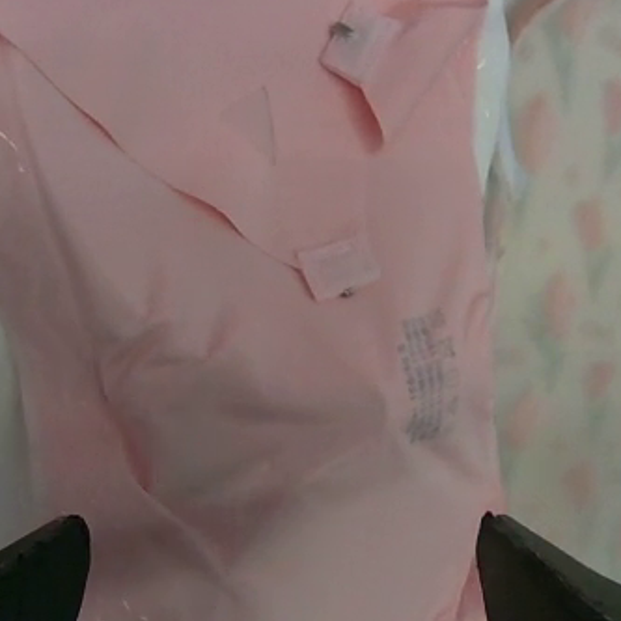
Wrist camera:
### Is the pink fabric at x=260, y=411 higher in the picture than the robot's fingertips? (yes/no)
Yes.

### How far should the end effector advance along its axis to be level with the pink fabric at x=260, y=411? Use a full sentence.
Projected onto the approach axis, the distance from the fingertips to the pink fabric at x=260, y=411 comes to 4.4 cm.

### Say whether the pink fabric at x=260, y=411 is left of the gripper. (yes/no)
yes

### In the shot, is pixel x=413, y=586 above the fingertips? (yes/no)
No.

